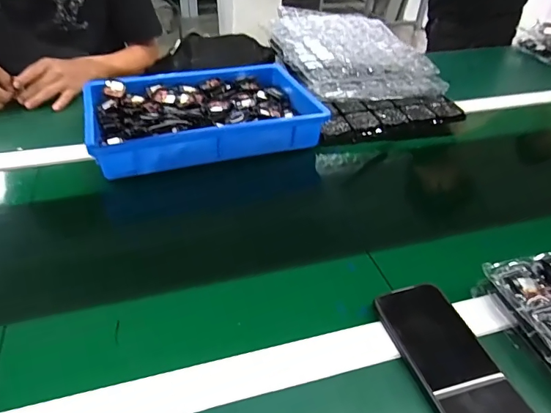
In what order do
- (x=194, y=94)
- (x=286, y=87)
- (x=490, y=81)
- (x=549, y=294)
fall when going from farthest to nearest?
(x=490, y=81), (x=286, y=87), (x=194, y=94), (x=549, y=294)

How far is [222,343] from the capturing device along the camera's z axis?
48.0 cm

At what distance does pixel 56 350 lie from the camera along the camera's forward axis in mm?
415

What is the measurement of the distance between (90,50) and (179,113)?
488mm

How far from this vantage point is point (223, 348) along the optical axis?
1.568 feet

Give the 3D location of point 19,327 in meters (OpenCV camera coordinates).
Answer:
(-0.261, 0.124, 0.409)

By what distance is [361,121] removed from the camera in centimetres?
73.5

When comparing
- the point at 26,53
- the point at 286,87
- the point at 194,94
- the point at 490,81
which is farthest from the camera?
the point at 490,81

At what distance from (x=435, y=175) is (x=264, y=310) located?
1.528 meters

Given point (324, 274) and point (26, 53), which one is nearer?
point (324, 274)

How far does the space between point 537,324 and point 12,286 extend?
1.254 metres

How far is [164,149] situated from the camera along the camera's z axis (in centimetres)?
60.4

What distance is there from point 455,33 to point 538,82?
0.354m

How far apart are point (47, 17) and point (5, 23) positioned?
92 mm

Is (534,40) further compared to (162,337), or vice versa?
(534,40)

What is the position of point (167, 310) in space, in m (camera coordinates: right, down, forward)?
(-0.127, 0.122, 0.481)

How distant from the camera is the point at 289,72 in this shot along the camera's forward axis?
2.651ft

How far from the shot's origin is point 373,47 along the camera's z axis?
32.55 inches

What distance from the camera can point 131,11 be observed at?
94.1cm

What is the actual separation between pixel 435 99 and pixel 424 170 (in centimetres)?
109.2

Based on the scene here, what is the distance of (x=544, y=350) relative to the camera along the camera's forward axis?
38.8 centimetres

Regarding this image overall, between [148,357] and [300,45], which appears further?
[300,45]

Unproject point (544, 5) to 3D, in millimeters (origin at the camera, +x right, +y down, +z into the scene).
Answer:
(782, -586, 1262)
